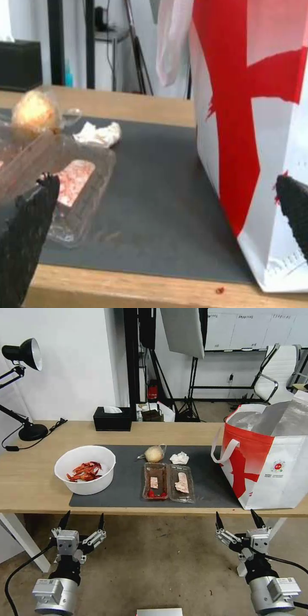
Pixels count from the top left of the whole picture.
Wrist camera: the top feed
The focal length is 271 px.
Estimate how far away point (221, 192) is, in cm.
31.6
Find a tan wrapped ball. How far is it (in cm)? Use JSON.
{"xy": [35, 112], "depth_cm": 48.4}
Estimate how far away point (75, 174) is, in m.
0.393
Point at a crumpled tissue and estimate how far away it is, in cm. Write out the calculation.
Position in the image: (99, 133)
Edges: (73, 134), (120, 135)
Size in pixels = sqrt((120 - 73)^2 + (135 - 134)^2) = 47 px
Physical size: about 9.3 cm
Depth = focal length * physical size / size in pixels = 271 * 9.3 / 47 = 53.6 cm
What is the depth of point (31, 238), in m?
0.102
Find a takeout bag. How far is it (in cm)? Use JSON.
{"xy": [305, 112], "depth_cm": 22.5}
